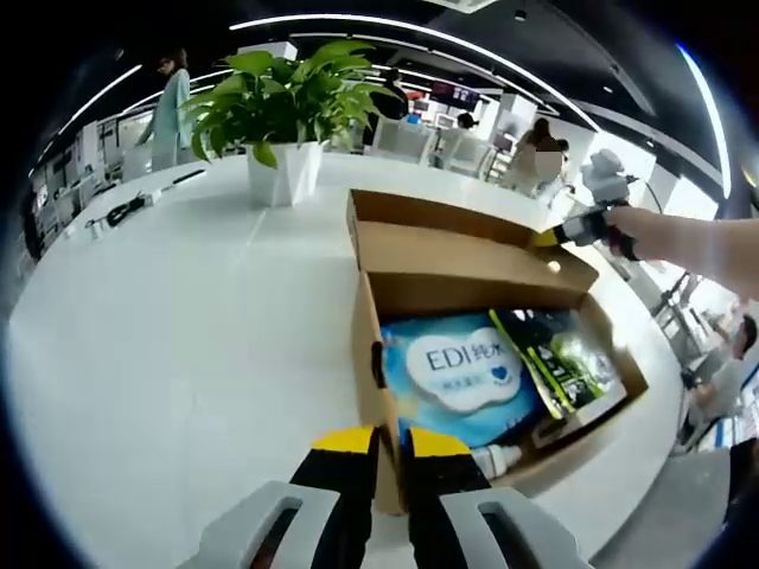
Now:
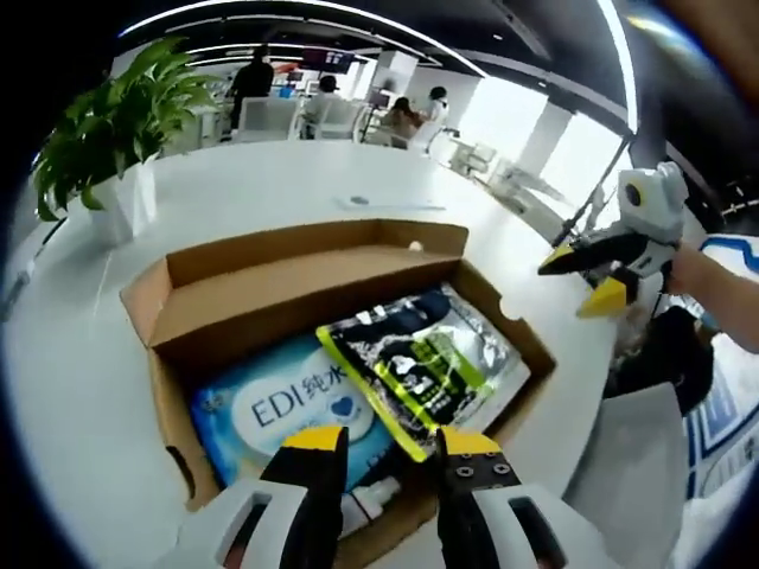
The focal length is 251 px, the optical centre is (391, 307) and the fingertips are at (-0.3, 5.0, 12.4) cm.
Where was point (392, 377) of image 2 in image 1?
[539, 360]
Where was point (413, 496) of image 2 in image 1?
[527, 465]
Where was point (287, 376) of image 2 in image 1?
[458, 338]
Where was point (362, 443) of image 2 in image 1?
[506, 406]
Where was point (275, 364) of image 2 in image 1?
[447, 327]
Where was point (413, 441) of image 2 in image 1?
[553, 407]
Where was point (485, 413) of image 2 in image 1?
[594, 408]
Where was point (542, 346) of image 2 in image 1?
[639, 371]
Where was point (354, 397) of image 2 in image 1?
[508, 368]
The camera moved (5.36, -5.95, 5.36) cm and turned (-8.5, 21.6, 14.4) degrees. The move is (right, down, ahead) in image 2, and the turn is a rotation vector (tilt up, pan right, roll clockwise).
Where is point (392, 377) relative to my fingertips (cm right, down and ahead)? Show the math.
Same point in image 1: (539, 360)
Lens distortion: large, but it has little effect on this depth
Without the rotation = (539, 360) rotated by (8.5, -21.6, -14.4) degrees = (433, 296)
Disparity in y = 296 - 377 = -81 px
Pixels from centre = 296 - 307 = -11 px
Depth = (focal length · move down - pixels from centre · move ahead) / disparity = (251 · (-5.95) - (-11) · 5.36) / (-81) = (-1493.45 - (-58.96)) / (-81) = -1434.49 / (-81) = 17.7 cm
Right of the camera ≈ 0.0 cm
Down from the camera ≈ 5.1 cm
Offset = (right, down, depth) - fingertips = (0.0, 5.1, 17.7) - (-0.3, 5.0, 12.4) = (0.3, 0.1, 5.3) cm
If I closed now, would that point be between the fingertips? no
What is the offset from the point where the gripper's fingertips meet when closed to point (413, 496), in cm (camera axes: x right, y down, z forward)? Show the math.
Same point in image 1: (527, 465)
Lens distortion: too large to triangulate
Estimated depth ≈ 14.8 cm
Right of the camera ≈ 1.6 cm
Down from the camera ≈ 14.1 cm
Offset = (right, down, depth) - fingertips = (1.6, 14.1, 14.8) - (-0.3, 5.0, 12.4) = (1.9, 9.1, 2.4) cm
If I closed now, would that point be between the fingertips? no
